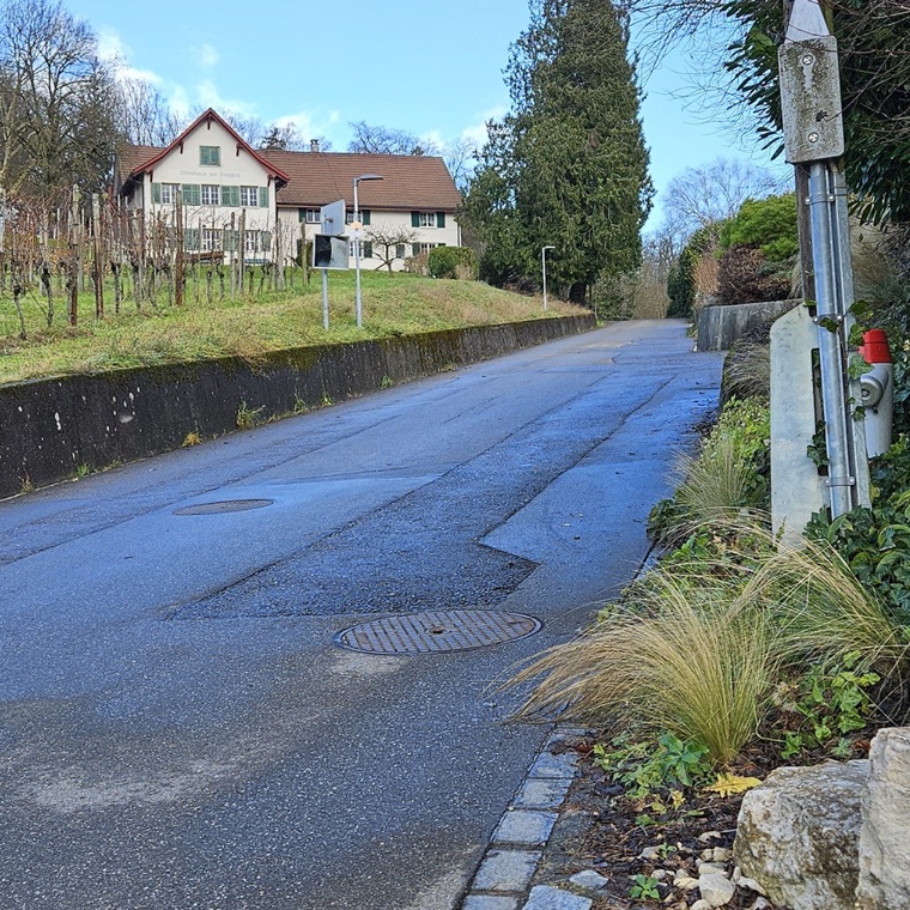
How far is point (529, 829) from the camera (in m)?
3.668
